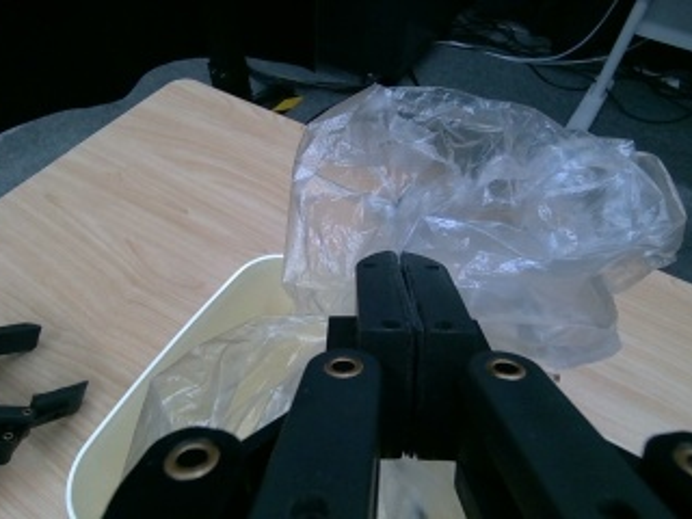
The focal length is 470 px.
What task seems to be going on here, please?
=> A robot seems to be fitting a liner into a container or removing one from it.
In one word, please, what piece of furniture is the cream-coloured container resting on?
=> Table
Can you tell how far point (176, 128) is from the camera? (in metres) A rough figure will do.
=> Point (176, 128) sits about 0.5 metres away.
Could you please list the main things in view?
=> There are black gripper fingers, a clear plastic bag, a cream-coloured bin, a light wooden table, and some cables on the floor.
